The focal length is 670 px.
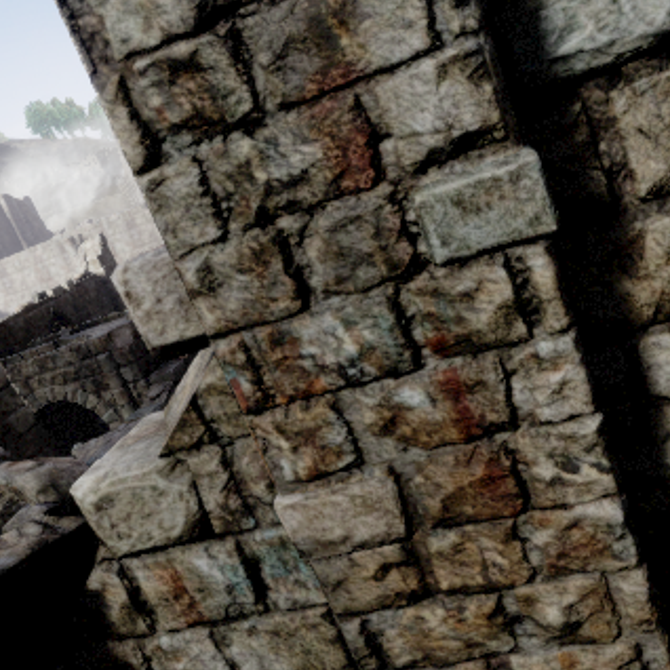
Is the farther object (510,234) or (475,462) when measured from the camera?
(475,462)

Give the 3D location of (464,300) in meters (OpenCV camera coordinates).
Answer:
(0.45, -0.12, 2.31)

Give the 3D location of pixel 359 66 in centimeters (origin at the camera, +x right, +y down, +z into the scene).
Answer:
(8, -85, 212)

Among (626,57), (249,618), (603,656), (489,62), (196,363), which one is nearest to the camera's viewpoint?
(489,62)

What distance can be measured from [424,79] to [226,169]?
2.40 ft

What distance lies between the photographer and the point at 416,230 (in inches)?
89.0

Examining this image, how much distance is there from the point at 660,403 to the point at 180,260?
1948mm

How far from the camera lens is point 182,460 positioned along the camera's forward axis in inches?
126

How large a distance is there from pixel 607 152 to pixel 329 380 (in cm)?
130

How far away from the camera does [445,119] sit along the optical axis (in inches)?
83.5

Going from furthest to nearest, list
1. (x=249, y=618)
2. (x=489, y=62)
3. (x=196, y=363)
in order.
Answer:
(x=196, y=363) → (x=249, y=618) → (x=489, y=62)

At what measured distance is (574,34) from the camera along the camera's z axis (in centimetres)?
223

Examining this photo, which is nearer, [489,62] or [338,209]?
[489,62]

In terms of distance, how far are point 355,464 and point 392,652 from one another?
0.92 meters

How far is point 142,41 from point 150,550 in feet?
7.77

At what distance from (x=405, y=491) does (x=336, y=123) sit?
4.58 ft

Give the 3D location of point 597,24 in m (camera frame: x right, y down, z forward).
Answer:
(0.88, -1.05, 2.20)

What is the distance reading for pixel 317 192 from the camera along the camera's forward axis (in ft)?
7.52

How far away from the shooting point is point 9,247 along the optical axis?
54.4 metres

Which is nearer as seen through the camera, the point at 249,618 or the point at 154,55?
the point at 154,55

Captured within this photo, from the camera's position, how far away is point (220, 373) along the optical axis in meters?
3.01

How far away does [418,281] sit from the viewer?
2.32 meters

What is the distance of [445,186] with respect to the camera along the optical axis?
2.17 m
